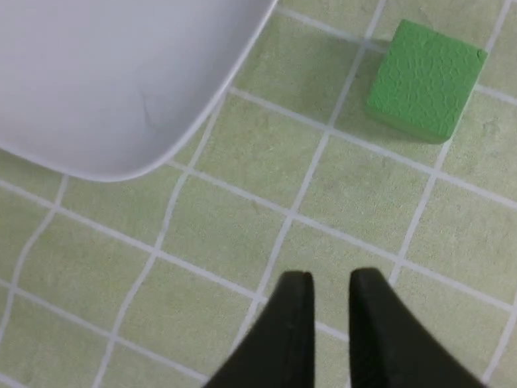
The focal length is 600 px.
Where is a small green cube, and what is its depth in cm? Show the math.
Pixel: (427, 75)
Opposite edges: (381, 64), (467, 100)
Size in the image = sqrt((467 - 381)^2 + (100 - 64)^2) = 93 px
Physical size ≈ 3.4 cm
Depth = focal length * physical size / size in the image = 600 * 3.4 / 93 = 21.9 cm
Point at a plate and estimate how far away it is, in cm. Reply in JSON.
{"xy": [65, 22], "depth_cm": 26.9}
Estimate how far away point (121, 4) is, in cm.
26.7
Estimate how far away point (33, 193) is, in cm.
26.9
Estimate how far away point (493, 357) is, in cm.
24.6
